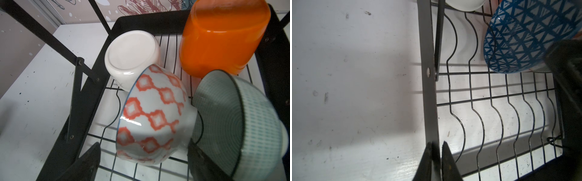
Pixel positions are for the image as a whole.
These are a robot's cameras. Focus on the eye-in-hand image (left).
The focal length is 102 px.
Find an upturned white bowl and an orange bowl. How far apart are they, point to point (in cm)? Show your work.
Upturned white bowl: pixel (132, 54), depth ≈ 17.3 cm
Orange bowl: pixel (220, 35), depth ≈ 12.4 cm
Gap in the image plane ≈ 11.4 cm
Depth gap = 17.3 - 12.4 = 4.9 cm
Distance = sqrt(gap in the image plane^2 + depth gap^2) = sqrt(11.4^2 + 4.9^2) = 12.4 cm
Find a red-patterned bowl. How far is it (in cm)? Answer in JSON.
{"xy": [153, 112], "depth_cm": 8.1}
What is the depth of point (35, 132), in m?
0.244
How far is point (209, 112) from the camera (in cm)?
14.6
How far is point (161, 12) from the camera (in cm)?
21.5
